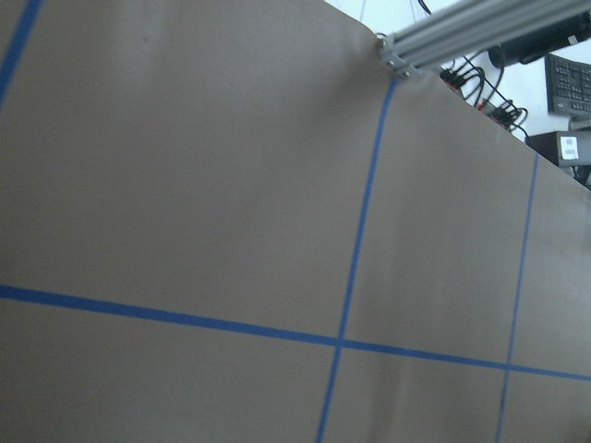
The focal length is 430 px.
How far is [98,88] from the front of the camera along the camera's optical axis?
0.37 metres

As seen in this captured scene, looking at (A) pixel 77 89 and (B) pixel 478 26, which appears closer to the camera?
(A) pixel 77 89

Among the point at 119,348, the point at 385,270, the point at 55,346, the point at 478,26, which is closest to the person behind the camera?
the point at 55,346

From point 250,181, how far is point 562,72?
99.0cm

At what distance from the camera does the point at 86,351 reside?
0.36 meters

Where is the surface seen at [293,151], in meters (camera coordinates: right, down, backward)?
(-0.003, -0.081, -0.486)

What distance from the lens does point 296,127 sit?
0.49 m

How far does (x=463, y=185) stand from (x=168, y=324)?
1.607ft

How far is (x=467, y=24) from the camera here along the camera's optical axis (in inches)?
18.58

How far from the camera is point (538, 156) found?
0.81 metres

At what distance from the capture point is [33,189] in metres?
0.34

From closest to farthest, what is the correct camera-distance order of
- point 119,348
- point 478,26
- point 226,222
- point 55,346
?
point 55,346, point 119,348, point 226,222, point 478,26

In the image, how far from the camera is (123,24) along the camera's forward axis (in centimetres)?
38.4

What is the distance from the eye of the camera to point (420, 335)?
60.4cm

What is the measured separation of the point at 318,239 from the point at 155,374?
0.23m

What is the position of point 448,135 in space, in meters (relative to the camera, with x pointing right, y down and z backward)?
(0.231, -0.134, -0.650)

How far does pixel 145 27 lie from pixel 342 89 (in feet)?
0.78

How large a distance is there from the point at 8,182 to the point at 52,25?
13.5 cm

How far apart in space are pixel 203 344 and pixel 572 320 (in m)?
0.81

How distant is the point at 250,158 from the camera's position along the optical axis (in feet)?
1.49

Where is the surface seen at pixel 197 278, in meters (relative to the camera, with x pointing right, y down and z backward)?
(-0.096, 0.054, -0.418)

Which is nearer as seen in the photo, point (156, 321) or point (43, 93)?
point (43, 93)

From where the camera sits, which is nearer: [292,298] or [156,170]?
[156,170]
